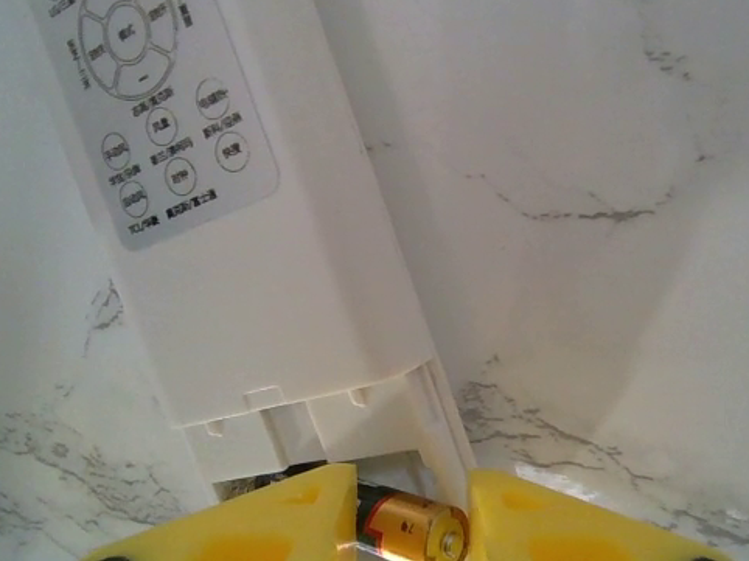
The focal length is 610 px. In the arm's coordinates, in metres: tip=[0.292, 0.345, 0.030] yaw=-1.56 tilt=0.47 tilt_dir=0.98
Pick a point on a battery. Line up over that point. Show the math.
Battery: at (414, 532)
Going straight down, the gripper lands at: (412, 497)
Offset right in the picture: about 0.003 m
Offset up in the picture: about -0.002 m
Picture right, in the arm's axes = (cos(yaw), sin(yaw)) = (cos(-1.56), sin(-1.56)) = (0.011, -1.000)
Picture up, in the arm's axes = (-sin(yaw), cos(yaw)) = (1.000, 0.011)
Move = offset right * picture right + offset up * picture up = 0.003 * (0.011, -1.000) + (-0.002) * (1.000, 0.011) = (-0.002, -0.003) m
New position = tip + move = (0.292, 0.345) + (-0.002, -0.003) = (0.290, 0.342) m
Length of the move = sqrt((-0.002)^2 + (-0.003)^2) = 0.004 m
Lined up to begin with (within 0.02 m)? 0.004 < 0.02, so yes
